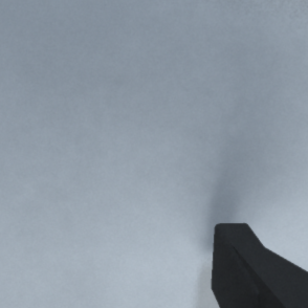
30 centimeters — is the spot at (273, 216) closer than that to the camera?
Yes
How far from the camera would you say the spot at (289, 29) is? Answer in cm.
11.2 centimeters
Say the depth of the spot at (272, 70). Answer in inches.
4.6 inches
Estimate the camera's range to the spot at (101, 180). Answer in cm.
12.8 centimeters
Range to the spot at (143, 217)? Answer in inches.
5.3 inches
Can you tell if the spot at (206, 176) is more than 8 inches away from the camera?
No
